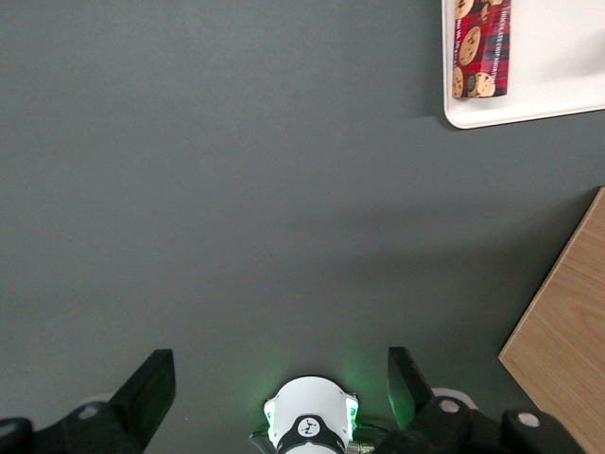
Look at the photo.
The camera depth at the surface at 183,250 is 24.6 in.
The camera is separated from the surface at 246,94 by 21.4 in.
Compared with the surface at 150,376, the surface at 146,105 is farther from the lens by 16.7 in.
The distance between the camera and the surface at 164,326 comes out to 26.5 in.
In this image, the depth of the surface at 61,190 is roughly 23.3 in.
